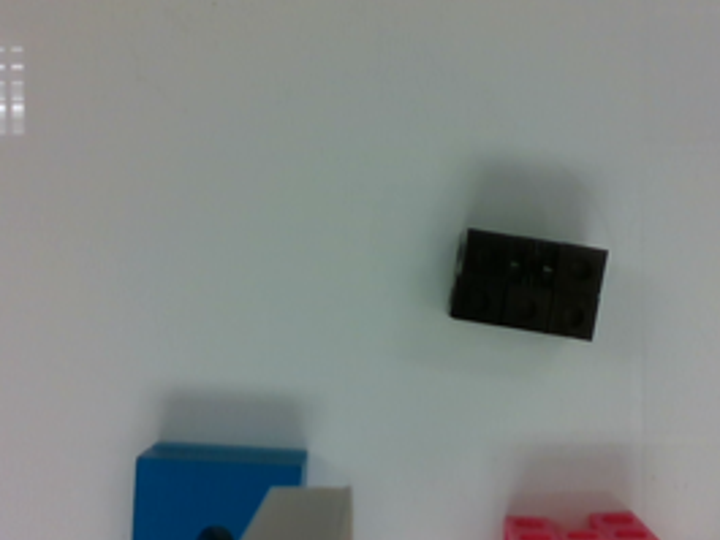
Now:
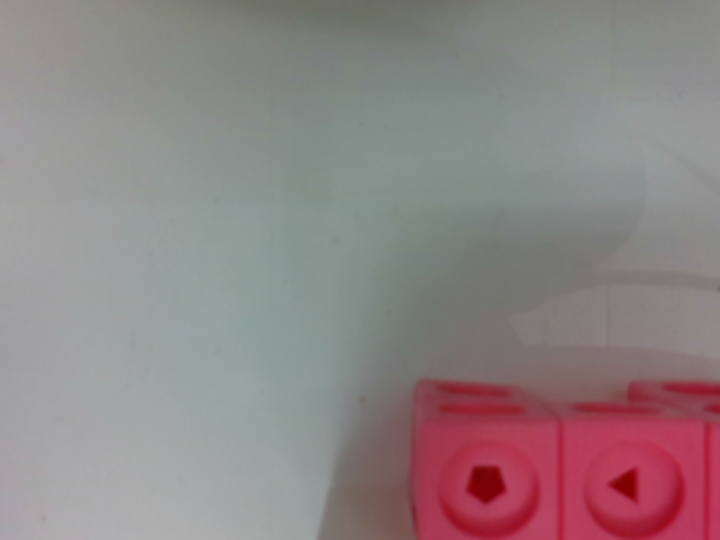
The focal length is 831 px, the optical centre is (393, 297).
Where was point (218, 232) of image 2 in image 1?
[423, 422]
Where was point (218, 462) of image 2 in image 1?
[426, 513]
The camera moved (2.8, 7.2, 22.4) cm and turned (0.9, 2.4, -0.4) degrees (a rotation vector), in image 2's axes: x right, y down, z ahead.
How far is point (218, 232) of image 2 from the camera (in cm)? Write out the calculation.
Match in image 1: (423, 422)
Lens distortion: small
With the camera's turn undone = (423, 422) rotated by (-0.9, -2.4, 0.4) degrees = (387, 435)
Shift in y = 435 − 232 = 203 px
Pixels from centre = 435 − 297 = 138 px
Depth = (focal length × move down − pixels from centre × move ahead) ÷ shift = (831 × 7.2 − 138 × 22.4) ÷ 203 = (5983.2 − 3091.2) ÷ 203 = 2892 ÷ 203 = 14.2 cm
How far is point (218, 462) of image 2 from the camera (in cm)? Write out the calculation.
Match in image 1: (426, 513)
Lens distortion: small
With the camera's turn undone = (426, 513) rotated by (-0.9, -2.4, 0.4) degrees = (390, 527)
Shift in x = 390 − 218 = 172 px
Pixels from centre = 390 − 393 = -3 px
Depth = (focal length × move right − pixels from centre × move ahead) ÷ shift = (831 × 2.8 − (-3) × 22.4) ÷ 172 = (2326.8 − (-67.2)) ÷ 172 = 2394 ÷ 172 = 13.9 cm
